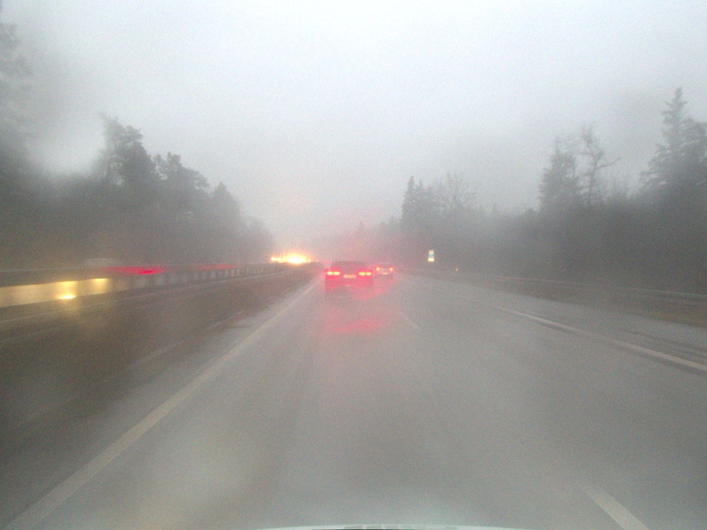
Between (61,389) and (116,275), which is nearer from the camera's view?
(61,389)

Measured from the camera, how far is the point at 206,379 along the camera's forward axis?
925 cm

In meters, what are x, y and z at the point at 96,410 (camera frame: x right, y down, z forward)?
(-2.71, 1.47, 7.58)

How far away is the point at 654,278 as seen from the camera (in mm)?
34139

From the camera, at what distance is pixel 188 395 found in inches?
316

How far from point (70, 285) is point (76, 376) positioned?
8.60 ft

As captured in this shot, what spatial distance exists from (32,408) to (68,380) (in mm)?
1593

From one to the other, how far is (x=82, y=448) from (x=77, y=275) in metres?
4.81

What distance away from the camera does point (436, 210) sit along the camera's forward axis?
7941 centimetres

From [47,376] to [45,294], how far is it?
8.94ft

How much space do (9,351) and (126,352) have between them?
2.10 metres

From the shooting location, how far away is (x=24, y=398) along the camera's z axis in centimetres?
618

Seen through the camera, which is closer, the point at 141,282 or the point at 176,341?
the point at 176,341

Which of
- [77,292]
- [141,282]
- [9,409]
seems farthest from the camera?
[141,282]

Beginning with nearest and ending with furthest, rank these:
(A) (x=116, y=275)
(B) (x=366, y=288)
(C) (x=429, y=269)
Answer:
1. (A) (x=116, y=275)
2. (B) (x=366, y=288)
3. (C) (x=429, y=269)

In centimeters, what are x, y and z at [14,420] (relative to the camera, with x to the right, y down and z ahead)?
(-284, 124, 602)

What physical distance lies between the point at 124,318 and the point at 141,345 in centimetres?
107

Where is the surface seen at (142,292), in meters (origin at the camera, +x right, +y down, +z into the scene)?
(-4.07, 0.51, 13.85)

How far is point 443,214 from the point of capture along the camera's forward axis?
3120 inches

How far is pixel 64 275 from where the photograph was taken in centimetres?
996

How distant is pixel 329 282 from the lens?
2558 cm

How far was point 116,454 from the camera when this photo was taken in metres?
5.79

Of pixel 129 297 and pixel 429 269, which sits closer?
pixel 129 297
